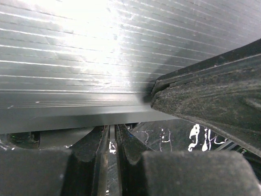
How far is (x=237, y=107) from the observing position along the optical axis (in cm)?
7.1

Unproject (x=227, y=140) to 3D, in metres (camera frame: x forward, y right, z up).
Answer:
(0.386, 0.202, -0.089)

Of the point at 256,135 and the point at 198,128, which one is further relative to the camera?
the point at 198,128

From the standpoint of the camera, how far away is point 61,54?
0.210ft

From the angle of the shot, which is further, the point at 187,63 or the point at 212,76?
the point at 187,63

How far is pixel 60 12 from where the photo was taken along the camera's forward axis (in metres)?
0.059

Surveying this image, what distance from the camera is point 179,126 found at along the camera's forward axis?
283 millimetres

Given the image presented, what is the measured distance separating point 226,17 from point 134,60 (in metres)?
0.066

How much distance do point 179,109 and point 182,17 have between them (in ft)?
0.149

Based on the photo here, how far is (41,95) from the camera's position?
6.6 cm

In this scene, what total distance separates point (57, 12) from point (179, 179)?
0.062 metres

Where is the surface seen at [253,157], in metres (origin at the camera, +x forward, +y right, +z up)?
(0.392, 0.258, -0.126)

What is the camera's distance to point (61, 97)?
70 millimetres

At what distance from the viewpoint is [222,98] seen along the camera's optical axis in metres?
0.069

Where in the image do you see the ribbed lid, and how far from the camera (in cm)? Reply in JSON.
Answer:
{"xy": [67, 53], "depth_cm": 6.5}

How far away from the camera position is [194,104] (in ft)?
0.246

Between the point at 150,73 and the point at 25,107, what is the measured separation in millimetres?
58

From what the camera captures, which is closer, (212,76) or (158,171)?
(158,171)
